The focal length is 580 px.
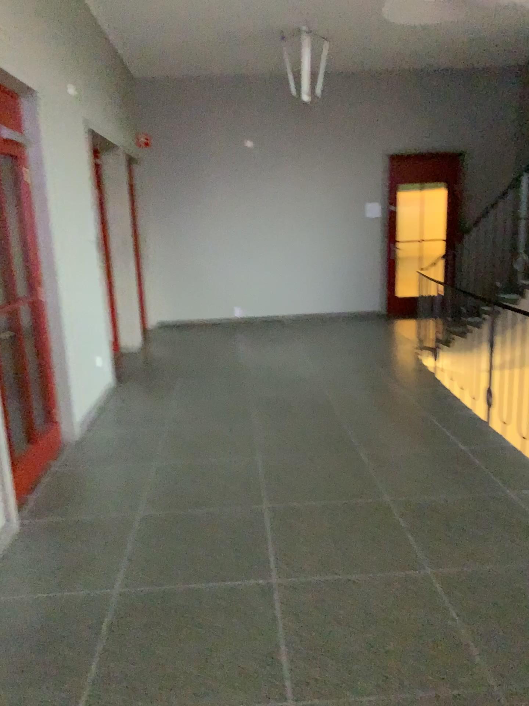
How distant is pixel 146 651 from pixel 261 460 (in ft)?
5.79

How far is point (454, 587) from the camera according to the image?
2.48 metres

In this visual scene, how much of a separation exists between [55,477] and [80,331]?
136cm

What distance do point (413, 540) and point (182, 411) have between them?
2500 millimetres

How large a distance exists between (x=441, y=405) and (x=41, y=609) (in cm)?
341

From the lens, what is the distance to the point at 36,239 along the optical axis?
3760mm

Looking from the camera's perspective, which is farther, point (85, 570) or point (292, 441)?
point (292, 441)

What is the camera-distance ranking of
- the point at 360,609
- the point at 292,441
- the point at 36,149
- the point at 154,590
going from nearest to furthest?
the point at 360,609
the point at 154,590
the point at 36,149
the point at 292,441

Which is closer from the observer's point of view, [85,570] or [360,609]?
[360,609]

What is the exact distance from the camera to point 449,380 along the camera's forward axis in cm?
494

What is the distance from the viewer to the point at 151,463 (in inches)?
152

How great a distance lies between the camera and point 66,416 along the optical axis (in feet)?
13.5

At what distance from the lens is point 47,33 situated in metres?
3.99

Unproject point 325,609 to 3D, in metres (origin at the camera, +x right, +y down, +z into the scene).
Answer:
(0.25, 1.07, 2.37)

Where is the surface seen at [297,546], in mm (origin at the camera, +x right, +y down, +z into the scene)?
(166, 975, 2840)

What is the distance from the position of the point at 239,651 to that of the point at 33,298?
97.6 inches

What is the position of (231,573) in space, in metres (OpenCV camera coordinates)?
(-0.14, 1.03, 2.63)

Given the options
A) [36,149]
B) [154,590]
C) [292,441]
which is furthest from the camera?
[292,441]

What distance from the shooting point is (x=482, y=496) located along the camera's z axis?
3.27m

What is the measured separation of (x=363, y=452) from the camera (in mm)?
3934

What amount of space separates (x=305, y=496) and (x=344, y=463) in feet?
1.72

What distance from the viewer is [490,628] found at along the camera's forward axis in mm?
2223

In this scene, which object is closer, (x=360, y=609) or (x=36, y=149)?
(x=360, y=609)
